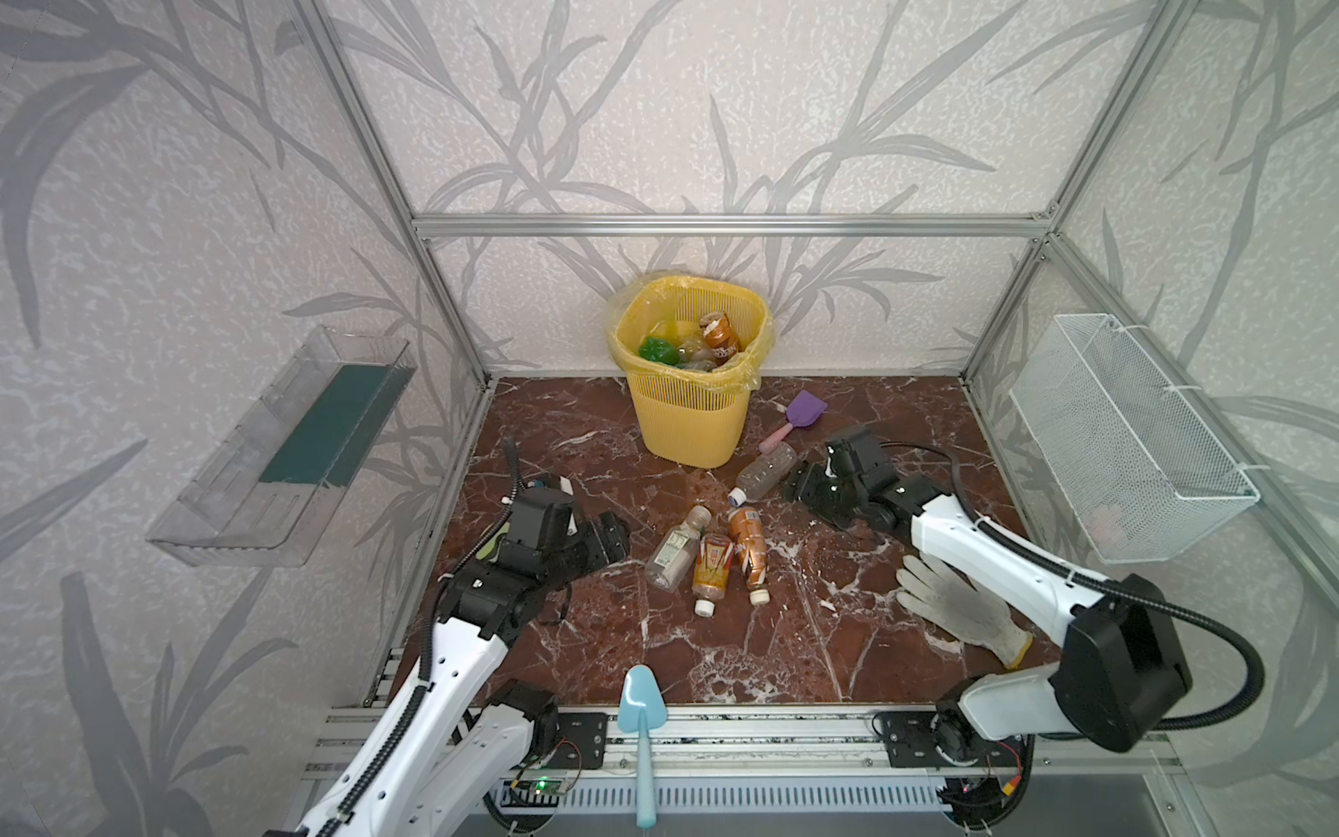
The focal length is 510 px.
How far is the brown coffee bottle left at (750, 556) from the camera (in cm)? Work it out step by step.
True size: about 16.9 cm
Edge pixels: (743, 506), (758, 605)
Apparent size = sqrt((758 - 743)^2 + (605 - 506)^2) = 100 px
Depth = focal length * true size / apparent size = 510 * 16.9 / 100 = 86.2 cm
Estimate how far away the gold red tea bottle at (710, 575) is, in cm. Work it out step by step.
True size: about 14.5 cm
Edge pixels: (703, 619), (717, 531)
Apparent size = sqrt((717 - 703)^2 + (619 - 531)^2) = 89 px
Depth = focal length * true size / apparent size = 510 * 14.5 / 89 = 83.1 cm
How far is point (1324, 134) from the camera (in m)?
0.570
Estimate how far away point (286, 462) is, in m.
0.691
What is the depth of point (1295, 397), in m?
0.595
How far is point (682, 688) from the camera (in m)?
0.800
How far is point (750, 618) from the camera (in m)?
0.871
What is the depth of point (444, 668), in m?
0.463
